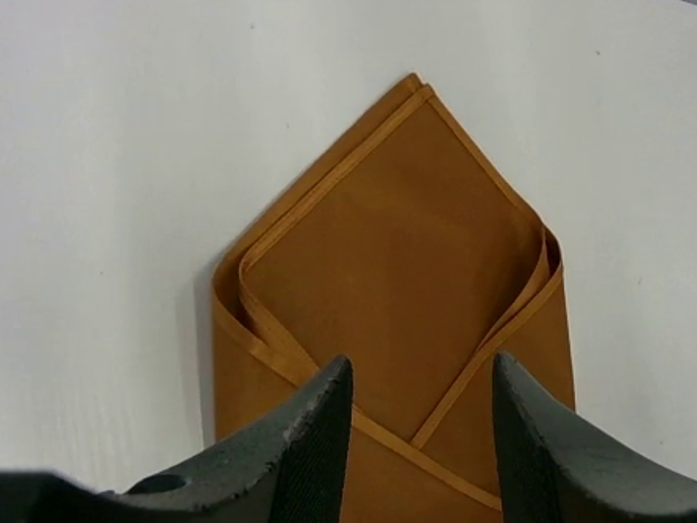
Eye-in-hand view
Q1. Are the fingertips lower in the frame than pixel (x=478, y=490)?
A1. No.

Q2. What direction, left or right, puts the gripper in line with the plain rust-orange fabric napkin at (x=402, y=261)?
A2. Should be left.

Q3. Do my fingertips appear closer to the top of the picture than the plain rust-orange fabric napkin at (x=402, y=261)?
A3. No.

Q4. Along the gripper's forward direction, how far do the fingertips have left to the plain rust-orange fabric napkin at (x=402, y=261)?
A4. 177 millimetres ahead.

